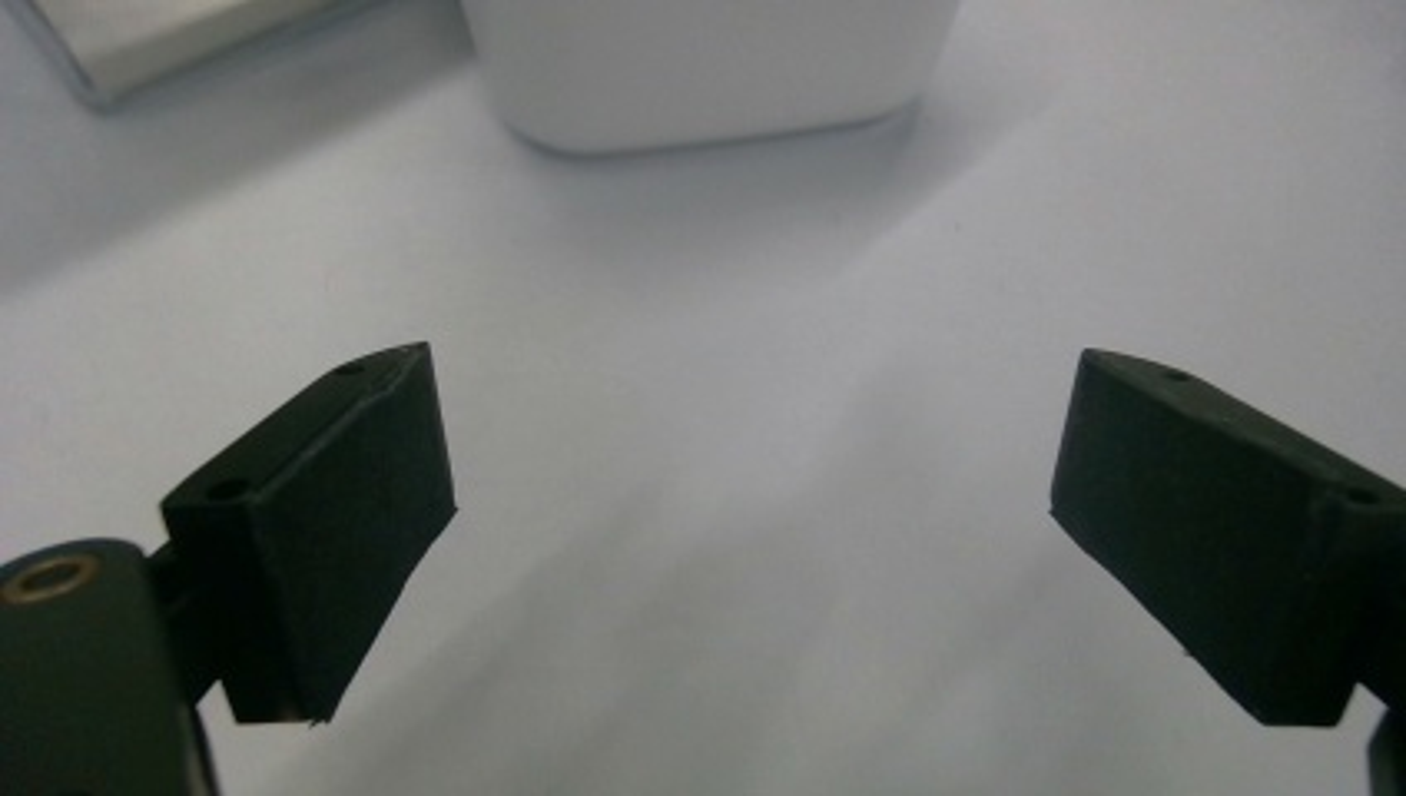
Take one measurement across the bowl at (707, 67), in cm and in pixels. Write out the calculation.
Physical size ≈ 11.7 cm
Edge pixels: (485, 77), (930, 77)
Size in pixels = 930 − 485 = 445 px
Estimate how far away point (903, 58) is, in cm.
18.3
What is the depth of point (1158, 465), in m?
0.080
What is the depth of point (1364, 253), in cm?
17.4
